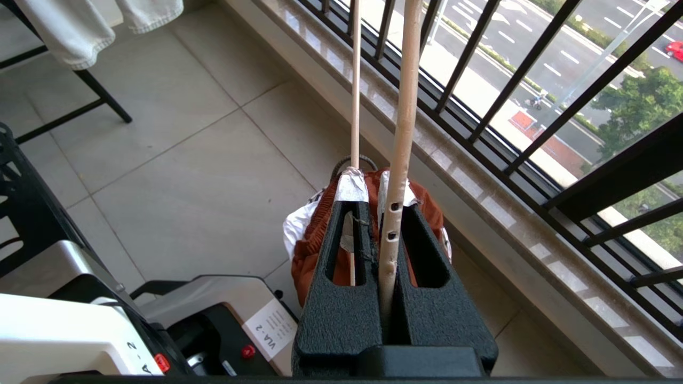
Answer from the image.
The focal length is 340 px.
[INFO] closer to viewer point (596, 98) vs point (263, 82): point (596, 98)
[INFO] farther item, point (144, 148) vs point (124, 54): point (124, 54)
[INFO] point (477, 260) z-depth: 3.6 ft
[INFO] point (144, 148) distance from point (263, 82): 1.7 ft
[INFO] point (615, 150) z-depth: 2.3 ft
[INFO] point (206, 117) camera range: 4.3 ft
[INFO] estimated 3D distance, point (124, 54) to point (206, 117): 1.7 ft
[INFO] 3D distance between point (596, 98) and point (615, 150): 0.4 ft
